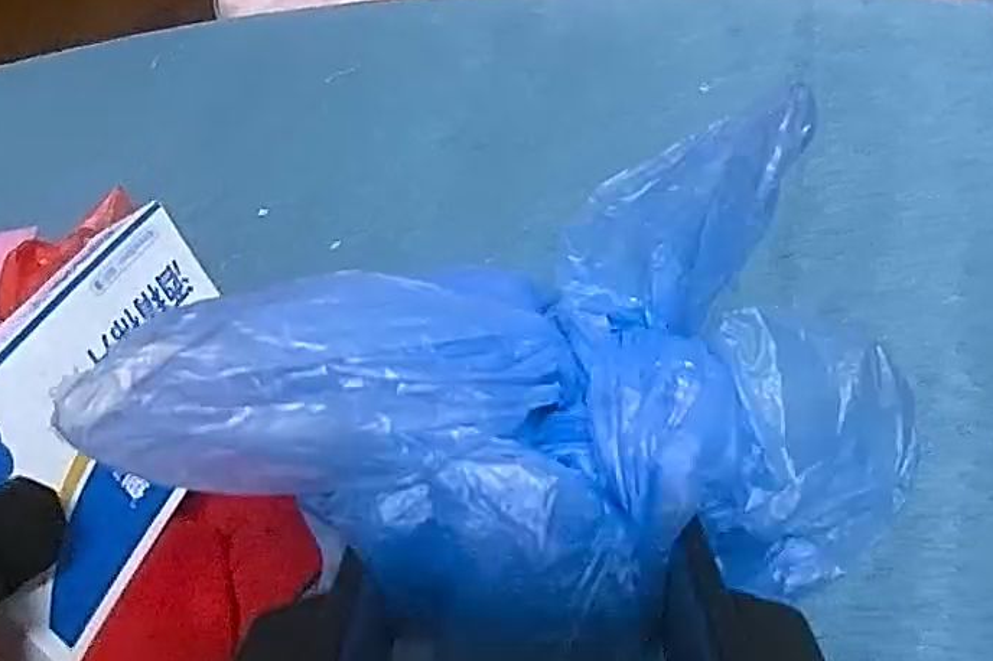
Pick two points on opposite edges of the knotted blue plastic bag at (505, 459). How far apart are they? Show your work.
Real size ≈ 5.4 cm
Endpoints: (440, 277), (572, 644)
Size in the image = √((572 - 440)² + (644 - 277)²) = 390 px
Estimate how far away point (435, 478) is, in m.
0.11
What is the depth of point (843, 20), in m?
0.32
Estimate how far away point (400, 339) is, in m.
0.11
